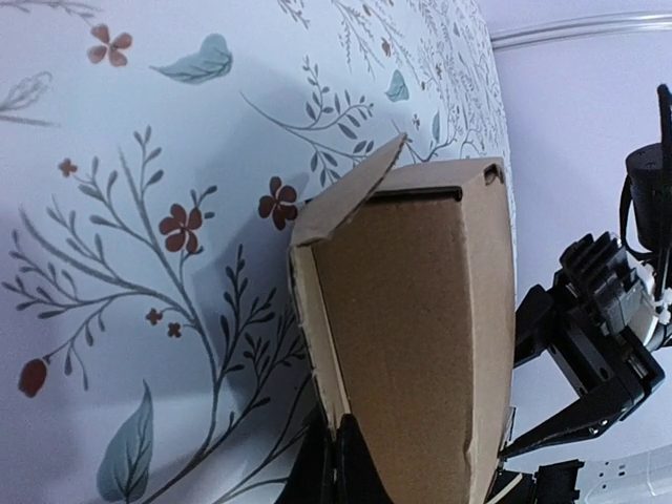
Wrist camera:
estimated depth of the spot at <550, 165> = 22.2 inches
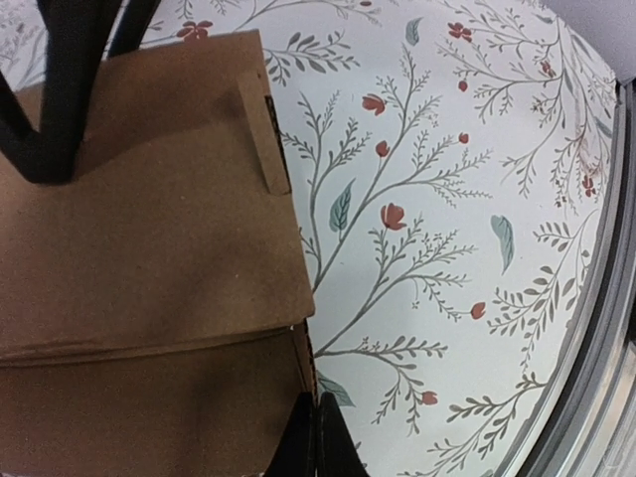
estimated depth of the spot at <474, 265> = 5.6 inches
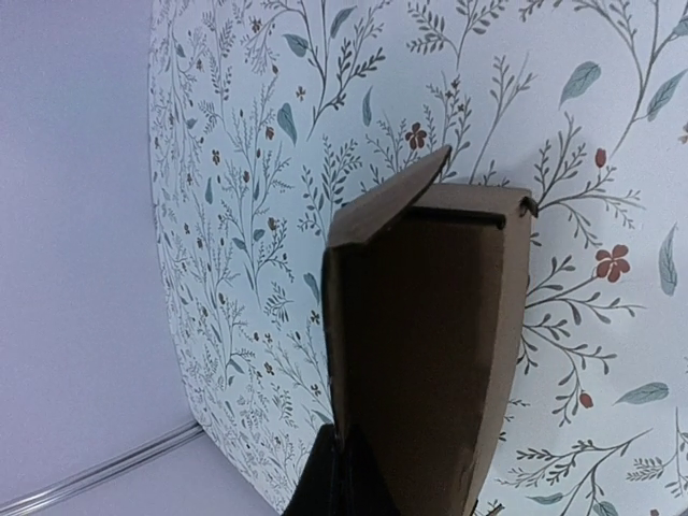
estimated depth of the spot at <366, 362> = 4.1 inches
